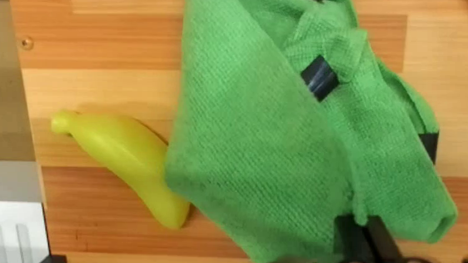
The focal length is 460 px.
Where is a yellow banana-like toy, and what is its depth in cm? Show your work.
Location: (125, 159)
Edge pixels: (115, 174), (153, 130)
Size in the image = sqrt((153 - 115)^2 + (174 - 130)^2) = 58 px
Actual size: about 3.4 cm
Depth = focal length * actual size / size in the image = 460 * 3.4 / 58 = 27.0 cm
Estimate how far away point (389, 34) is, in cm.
24.5
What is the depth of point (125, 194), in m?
0.29
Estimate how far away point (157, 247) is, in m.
0.30
